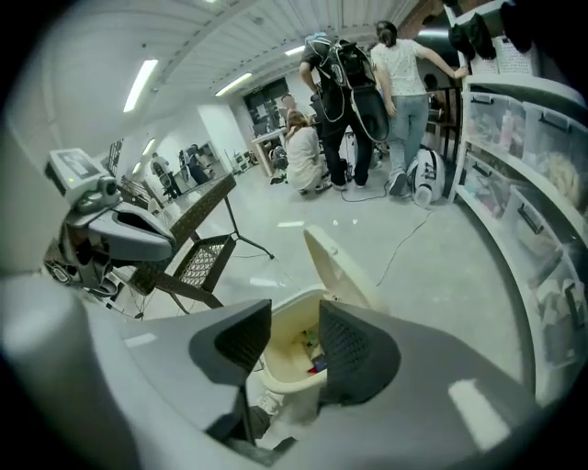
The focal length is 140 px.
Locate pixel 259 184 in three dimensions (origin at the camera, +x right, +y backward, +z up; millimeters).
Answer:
(-674, -2439, 867)

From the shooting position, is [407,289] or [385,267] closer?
[407,289]

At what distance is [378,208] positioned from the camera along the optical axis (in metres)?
1.06

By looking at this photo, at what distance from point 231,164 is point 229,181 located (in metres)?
3.81

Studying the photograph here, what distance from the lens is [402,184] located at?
37.86 inches

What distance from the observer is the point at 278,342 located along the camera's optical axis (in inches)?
17.20

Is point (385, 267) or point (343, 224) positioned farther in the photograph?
point (343, 224)

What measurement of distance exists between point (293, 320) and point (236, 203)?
6.929ft

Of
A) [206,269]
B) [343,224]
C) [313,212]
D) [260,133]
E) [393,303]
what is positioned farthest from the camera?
[260,133]

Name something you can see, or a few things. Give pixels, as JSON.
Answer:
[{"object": "trash bin", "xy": [287, 381]}]

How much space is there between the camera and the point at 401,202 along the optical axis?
40.42 inches

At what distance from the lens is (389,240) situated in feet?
2.66

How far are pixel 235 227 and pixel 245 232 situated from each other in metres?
0.66

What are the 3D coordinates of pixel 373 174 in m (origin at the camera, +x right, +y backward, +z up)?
(0.960, -1.513, 0.706)

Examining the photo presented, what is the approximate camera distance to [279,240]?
1.15 m

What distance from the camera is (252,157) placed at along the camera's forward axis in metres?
4.18

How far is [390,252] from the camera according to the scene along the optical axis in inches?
29.43

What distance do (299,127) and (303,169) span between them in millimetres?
467
